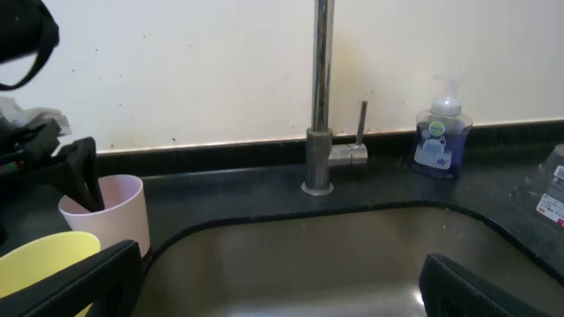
Prompt: Measure the straight-line distance from the faucet at (322, 106) to the soap bottle at (441, 136).
Response: 169 millimeters

Prompt: Range to the faucet at (322, 106)?
Response: 346 millimeters

Prompt: Between the point at (297, 290) and the point at (392, 164), what's the distance?
Response: 235 millimeters

